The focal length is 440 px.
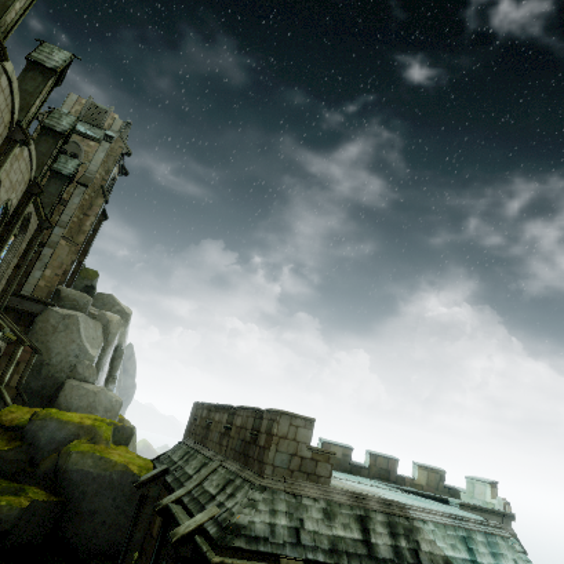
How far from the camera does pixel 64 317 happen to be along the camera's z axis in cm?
3162

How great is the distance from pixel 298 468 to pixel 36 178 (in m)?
21.0

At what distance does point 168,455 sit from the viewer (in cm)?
2546

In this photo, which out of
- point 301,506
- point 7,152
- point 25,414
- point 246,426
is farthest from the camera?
point 25,414

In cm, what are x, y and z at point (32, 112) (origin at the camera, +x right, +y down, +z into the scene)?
(-1152, -803, 2034)

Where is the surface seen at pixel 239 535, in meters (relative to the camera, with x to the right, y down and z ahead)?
(-1.02, 6.30, 12.40)

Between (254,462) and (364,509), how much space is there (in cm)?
371

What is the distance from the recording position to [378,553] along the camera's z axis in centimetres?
1377

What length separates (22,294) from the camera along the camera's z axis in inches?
1247

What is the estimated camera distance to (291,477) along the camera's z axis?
47.4 ft

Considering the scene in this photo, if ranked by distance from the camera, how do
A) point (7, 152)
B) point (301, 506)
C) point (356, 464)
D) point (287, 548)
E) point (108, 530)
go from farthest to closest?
point (356, 464)
point (108, 530)
point (7, 152)
point (301, 506)
point (287, 548)

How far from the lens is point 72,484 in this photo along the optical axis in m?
23.2

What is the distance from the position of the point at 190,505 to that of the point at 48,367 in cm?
1935

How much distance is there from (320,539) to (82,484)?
14.6m

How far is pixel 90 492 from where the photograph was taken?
2322cm

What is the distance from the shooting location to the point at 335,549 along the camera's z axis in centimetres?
1332

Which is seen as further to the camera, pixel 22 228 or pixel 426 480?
pixel 426 480

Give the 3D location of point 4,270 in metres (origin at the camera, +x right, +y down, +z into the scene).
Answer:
(-16.71, -1.00, 28.12)

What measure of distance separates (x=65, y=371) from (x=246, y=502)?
22.1 meters

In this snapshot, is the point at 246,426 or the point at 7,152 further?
the point at 7,152

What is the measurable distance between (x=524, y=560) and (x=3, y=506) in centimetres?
1963

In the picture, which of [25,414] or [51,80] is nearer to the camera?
[51,80]

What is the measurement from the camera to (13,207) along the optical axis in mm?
24275
